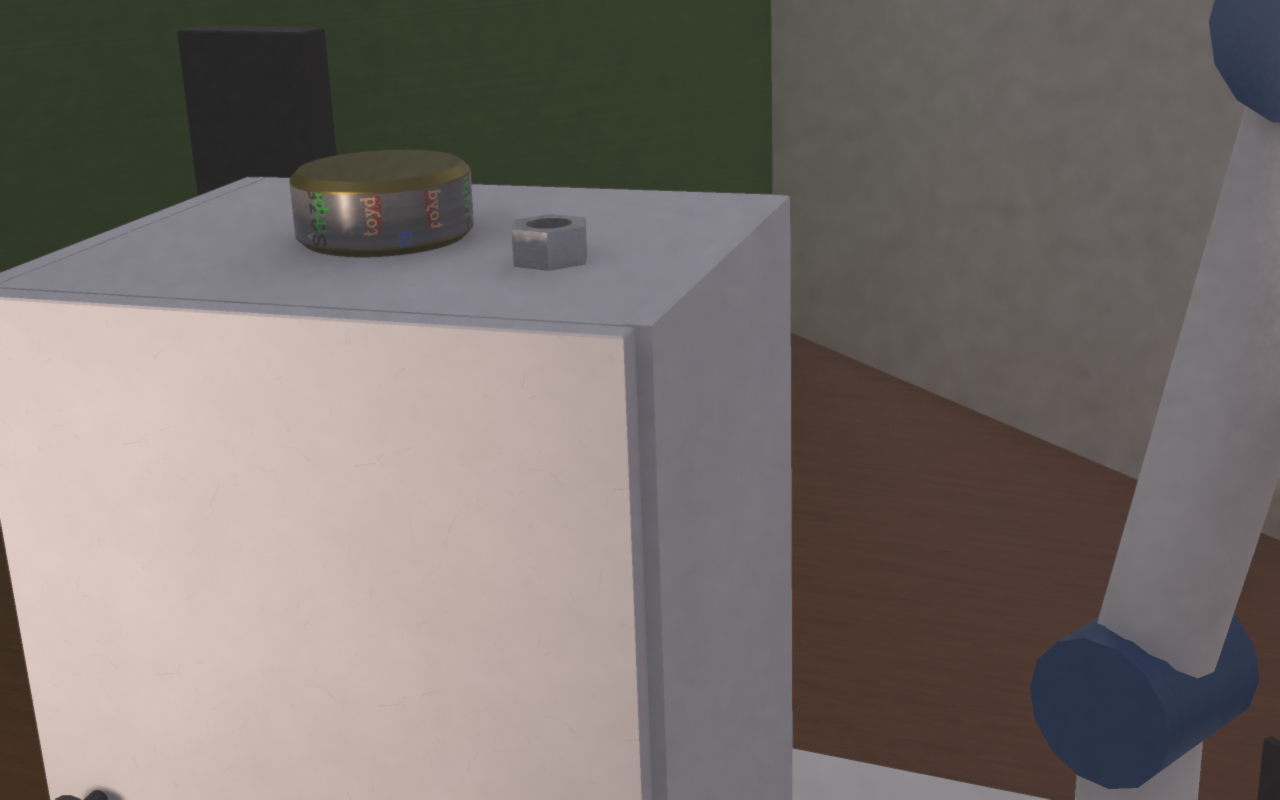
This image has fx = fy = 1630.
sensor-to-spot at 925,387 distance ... 4558mm
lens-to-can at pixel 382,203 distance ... 737mm
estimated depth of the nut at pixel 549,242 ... 711mm
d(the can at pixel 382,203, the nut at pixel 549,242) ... 84mm
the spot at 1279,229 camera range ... 819mm
